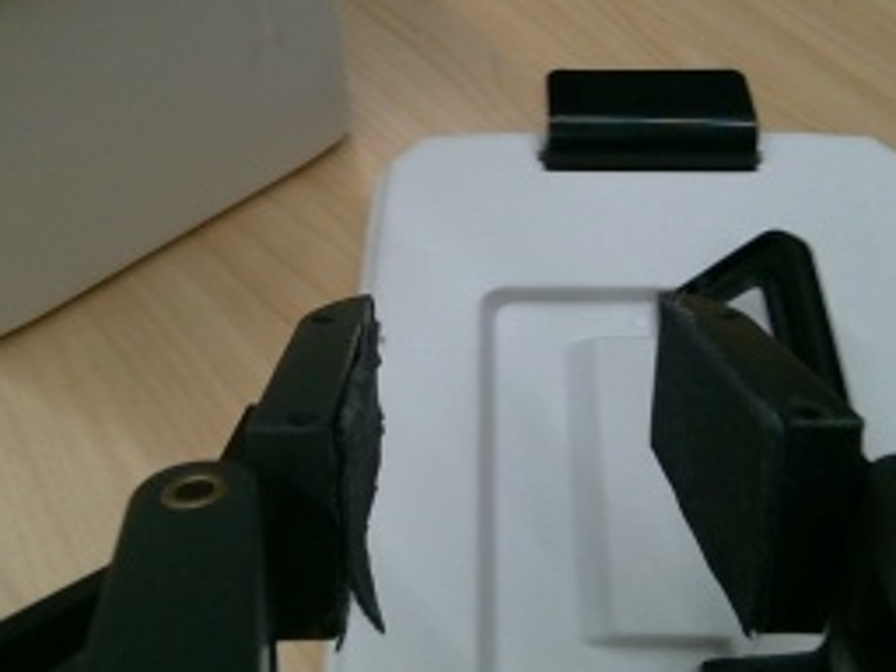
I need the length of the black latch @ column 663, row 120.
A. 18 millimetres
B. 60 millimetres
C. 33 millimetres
B.
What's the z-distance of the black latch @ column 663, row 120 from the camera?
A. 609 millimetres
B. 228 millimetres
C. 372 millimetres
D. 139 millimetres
B.
